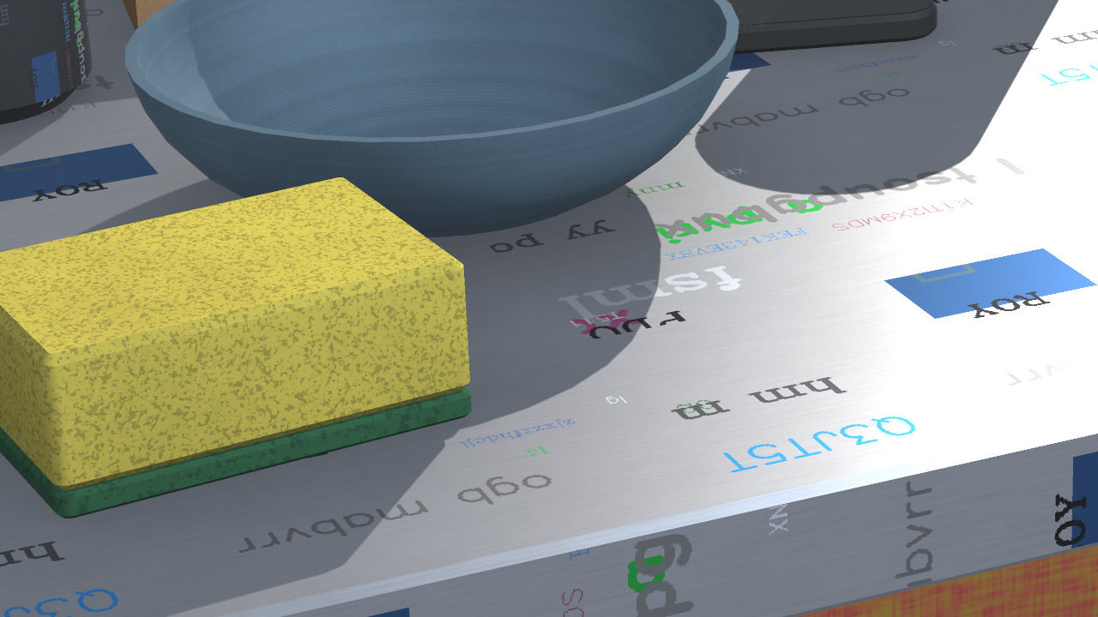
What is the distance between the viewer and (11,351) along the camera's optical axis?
70.9cm

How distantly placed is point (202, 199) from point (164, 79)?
0.104 ft

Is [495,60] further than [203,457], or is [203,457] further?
[495,60]

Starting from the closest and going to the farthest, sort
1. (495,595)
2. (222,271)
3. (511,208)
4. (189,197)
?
(495,595)
(222,271)
(511,208)
(189,197)

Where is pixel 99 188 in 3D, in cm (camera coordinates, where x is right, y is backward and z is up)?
(-11.5, -87.9, 3.1)

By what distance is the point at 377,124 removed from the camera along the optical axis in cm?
90.1

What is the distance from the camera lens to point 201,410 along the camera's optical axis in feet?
2.329

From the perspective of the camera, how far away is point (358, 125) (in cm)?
90.0

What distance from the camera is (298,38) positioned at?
91.0cm

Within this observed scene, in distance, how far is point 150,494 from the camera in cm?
71.1

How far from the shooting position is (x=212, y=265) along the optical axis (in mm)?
731

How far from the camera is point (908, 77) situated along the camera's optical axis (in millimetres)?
931

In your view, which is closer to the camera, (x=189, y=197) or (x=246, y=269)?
(x=246, y=269)

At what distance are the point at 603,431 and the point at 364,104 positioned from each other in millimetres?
199

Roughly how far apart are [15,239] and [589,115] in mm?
154

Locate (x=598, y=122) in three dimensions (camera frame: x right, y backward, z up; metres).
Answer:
(0.011, -0.794, 0.043)

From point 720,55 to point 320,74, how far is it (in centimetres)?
12.8

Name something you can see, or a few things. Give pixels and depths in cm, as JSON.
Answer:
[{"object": "sponge", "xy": [224, 344], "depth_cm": 70.7}]
